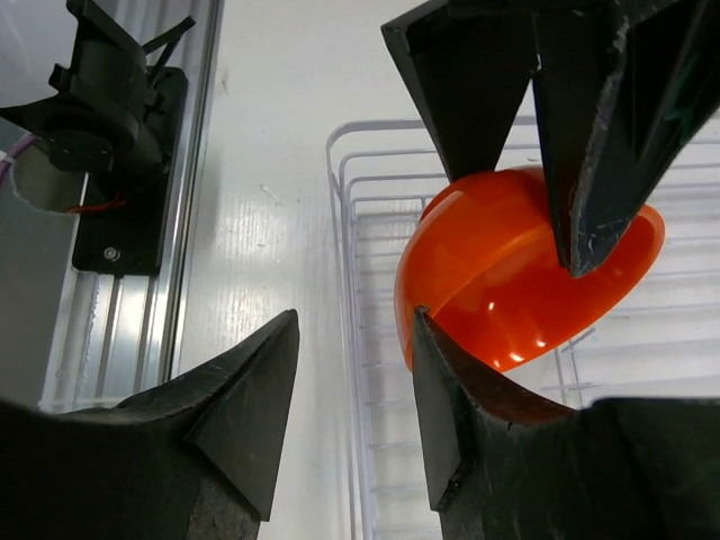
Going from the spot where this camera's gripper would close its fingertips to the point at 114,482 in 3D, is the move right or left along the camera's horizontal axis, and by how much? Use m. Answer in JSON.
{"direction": "left", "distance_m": 0.024}

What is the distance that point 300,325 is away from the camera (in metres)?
0.373

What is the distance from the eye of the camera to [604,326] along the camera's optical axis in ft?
1.265

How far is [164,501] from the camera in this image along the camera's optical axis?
0.198 feet

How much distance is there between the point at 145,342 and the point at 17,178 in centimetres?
19.0

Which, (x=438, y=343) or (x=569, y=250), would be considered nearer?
(x=438, y=343)

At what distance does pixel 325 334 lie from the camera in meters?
0.372

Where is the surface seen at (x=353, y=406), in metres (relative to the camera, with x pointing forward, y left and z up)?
(0.358, 0.013, -0.113)

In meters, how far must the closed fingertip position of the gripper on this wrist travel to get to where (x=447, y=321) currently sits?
0.069

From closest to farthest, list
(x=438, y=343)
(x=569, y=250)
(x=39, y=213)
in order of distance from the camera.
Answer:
(x=438, y=343) → (x=569, y=250) → (x=39, y=213)

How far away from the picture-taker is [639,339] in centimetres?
38.4

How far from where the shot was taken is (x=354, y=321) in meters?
0.375

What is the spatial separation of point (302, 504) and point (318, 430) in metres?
0.056

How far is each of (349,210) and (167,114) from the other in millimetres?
191

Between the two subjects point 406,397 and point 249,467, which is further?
point 406,397

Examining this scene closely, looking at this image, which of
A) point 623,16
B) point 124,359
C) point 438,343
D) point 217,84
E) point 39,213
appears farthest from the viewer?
point 217,84

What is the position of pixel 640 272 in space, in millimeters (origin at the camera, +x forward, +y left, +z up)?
(181, -112, -2)

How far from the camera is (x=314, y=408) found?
1.171ft

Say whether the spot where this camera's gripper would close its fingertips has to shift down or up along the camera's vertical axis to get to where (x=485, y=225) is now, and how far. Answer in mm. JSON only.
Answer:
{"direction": "up", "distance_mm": 32}

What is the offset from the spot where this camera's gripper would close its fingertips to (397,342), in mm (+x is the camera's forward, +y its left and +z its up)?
(224, -29, -45)

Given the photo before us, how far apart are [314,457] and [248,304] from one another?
13.5cm

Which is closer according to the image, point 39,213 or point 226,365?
point 226,365

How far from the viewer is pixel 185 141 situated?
0.407m

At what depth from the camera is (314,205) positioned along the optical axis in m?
0.400

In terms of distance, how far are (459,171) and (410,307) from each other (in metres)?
0.071

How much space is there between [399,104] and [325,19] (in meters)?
0.122

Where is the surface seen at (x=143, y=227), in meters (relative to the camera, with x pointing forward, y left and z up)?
(0.375, 0.193, 0.034)
